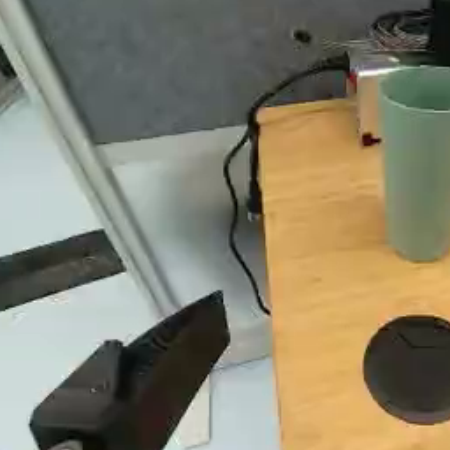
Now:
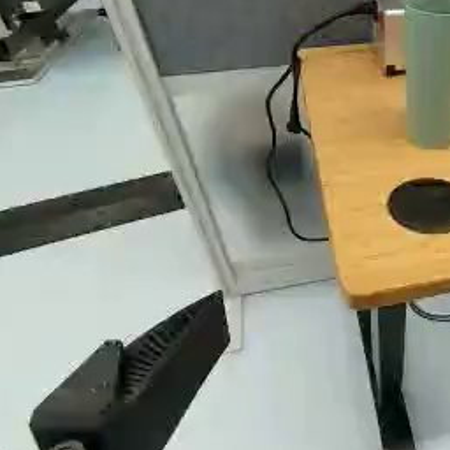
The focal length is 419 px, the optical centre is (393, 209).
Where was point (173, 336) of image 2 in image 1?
on the gripper
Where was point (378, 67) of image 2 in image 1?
[352, 133]
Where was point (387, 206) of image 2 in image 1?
[362, 371]
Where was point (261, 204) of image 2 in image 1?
[226, 275]
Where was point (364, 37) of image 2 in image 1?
[335, 93]
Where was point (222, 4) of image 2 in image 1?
[164, 60]
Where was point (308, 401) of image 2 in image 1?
out of view
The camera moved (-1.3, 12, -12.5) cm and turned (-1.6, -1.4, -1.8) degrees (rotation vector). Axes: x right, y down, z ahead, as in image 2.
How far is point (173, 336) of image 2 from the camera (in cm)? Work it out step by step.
In image 1: it moves with the camera, so can't triangulate
Depth by eye ≈ 14.5 cm
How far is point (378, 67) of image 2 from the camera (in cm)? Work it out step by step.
In image 1: (352, 133)
Lens distortion: small
With the camera's turn undone = (352, 133) rotated by (1.6, 1.4, 1.8) degrees = (365, 120)
Shift in y = 120 − 67 = 53 px
Pixels from centre = 120 − 209 = -89 px
Depth = (focal length × move down − pixels from centre × move ahead) ÷ shift = (419 × 12 − (-89) × (-12.5)) ÷ 53 = (5028 − 1112.5) ÷ 53 = 3915.5 ÷ 53 = 73.9 cm
